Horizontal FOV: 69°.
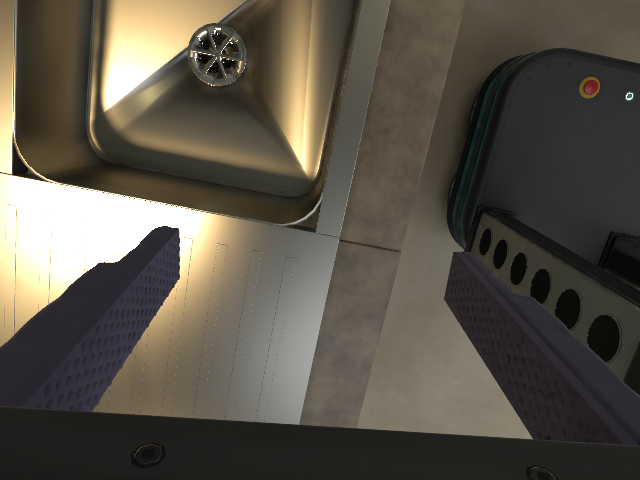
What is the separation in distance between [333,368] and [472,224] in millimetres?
724

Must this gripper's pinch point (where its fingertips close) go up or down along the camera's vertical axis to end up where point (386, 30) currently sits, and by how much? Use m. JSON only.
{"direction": "up", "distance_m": 0.225}

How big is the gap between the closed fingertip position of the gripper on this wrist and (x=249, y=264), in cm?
34.4

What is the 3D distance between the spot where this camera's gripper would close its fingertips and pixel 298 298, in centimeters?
35.2

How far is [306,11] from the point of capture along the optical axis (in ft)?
2.009

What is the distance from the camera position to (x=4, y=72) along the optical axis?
486 millimetres

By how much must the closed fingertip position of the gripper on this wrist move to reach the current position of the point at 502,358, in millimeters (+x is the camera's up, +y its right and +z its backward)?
(-28, 61, 56)

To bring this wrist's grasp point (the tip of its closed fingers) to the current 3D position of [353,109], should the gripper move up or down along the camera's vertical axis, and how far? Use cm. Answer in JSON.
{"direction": "up", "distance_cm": 15.0}

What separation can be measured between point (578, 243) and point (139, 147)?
3.508 feet

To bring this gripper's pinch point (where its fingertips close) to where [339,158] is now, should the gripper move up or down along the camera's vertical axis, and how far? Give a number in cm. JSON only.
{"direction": "up", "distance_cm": 10.0}

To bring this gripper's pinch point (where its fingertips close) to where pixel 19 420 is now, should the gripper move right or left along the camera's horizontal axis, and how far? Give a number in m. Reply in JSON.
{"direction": "left", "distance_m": 0.044}

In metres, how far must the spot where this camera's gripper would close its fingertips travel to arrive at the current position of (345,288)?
0.350

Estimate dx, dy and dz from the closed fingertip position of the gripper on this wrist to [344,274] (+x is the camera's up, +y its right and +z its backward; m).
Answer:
(-0.030, 0.031, -0.341)

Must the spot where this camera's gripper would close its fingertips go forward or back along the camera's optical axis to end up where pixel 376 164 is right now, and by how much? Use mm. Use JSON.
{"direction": "forward", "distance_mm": 306}

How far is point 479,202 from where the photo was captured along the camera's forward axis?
1.164m

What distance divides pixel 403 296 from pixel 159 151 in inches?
41.12

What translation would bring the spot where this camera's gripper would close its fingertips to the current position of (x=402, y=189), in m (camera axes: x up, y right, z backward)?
(0.068, 0.094, -0.313)

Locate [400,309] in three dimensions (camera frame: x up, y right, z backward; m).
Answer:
(-0.229, 0.266, -1.537)

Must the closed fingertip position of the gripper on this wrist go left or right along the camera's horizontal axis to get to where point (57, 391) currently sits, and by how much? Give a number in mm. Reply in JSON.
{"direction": "left", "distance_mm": 56}

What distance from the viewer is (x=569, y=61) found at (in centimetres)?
107.2
